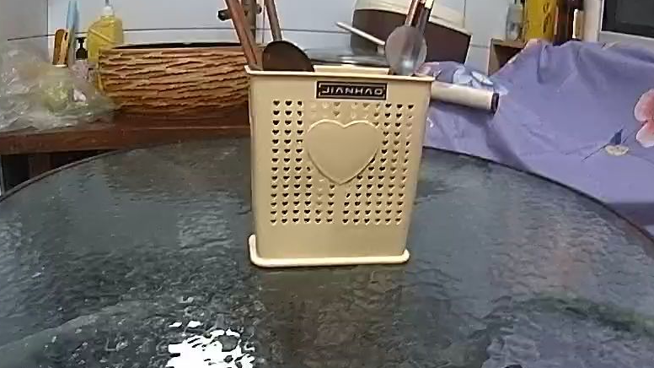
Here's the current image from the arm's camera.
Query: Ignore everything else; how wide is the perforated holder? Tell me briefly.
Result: From the image, the width of the perforated holder is estimated at 0.132 m.
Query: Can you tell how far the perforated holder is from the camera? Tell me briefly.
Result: From the lens, the perforated holder is about 0.391 m away.
